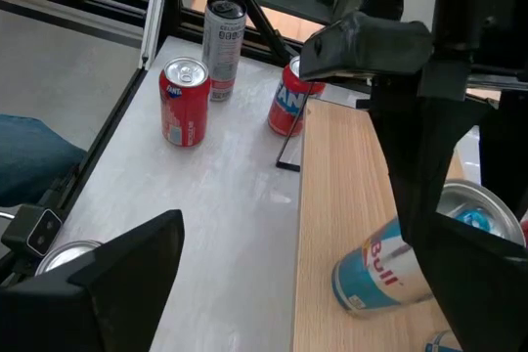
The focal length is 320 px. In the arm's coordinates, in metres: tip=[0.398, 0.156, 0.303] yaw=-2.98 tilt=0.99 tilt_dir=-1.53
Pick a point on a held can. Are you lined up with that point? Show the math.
Held can: at (400, 259)
Spot straight below the gripper: (227, 345)
Error right in the picture ~ 0.083 m
Error up in the picture ~ 0.020 m
Picture right, in the arm's axes = (cos(yaw), sin(yaw)) = (cos(-2.98), sin(-2.98)) = (-0.987, -0.161)
Picture up, in the arm's axes = (-sin(yaw), cos(yaw)) = (0.161, -0.987)
Move = error right * picture right + error up * picture up = 0.083 * (-0.987, -0.161) + 0.020 * (0.161, -0.987) = (-0.079, -0.033) m
Goal = tip + move = (0.398, 0.156) + (-0.079, -0.033) = (0.319, 0.123) m
Distance to move = sqrt((-0.079)**2 + (-0.033)**2) = 0.086 m
Lined up (within 0.02 m)? 0.086 >= 0.02, so no
